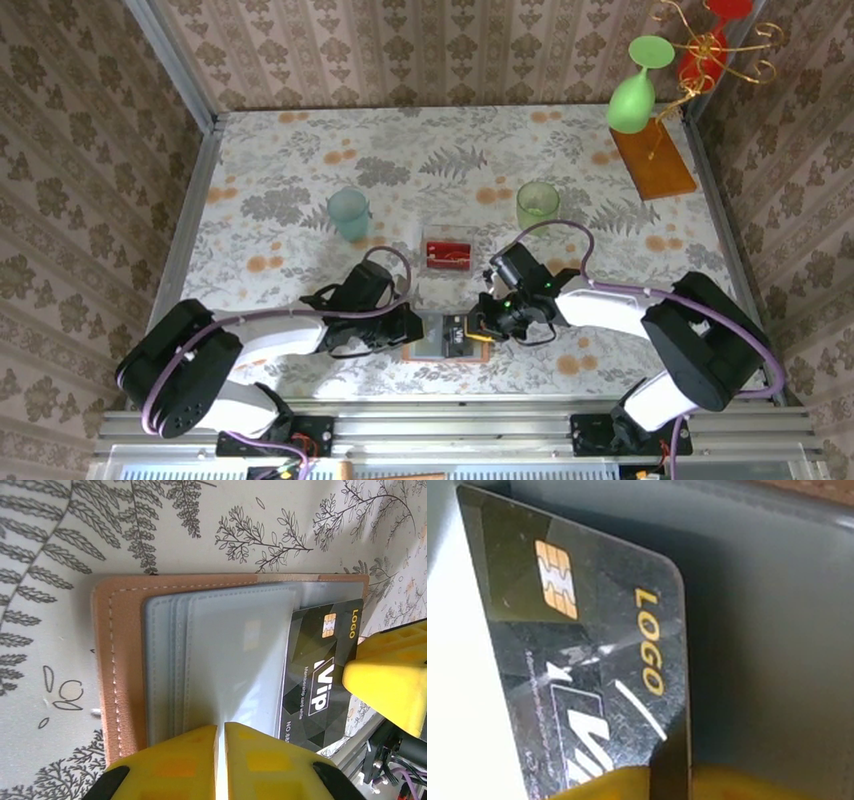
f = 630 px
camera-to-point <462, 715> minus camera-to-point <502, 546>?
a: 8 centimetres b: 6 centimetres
b
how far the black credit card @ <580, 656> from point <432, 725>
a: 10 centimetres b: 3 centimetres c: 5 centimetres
a
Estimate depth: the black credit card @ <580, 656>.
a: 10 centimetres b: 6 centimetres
a
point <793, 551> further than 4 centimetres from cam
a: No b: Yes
b
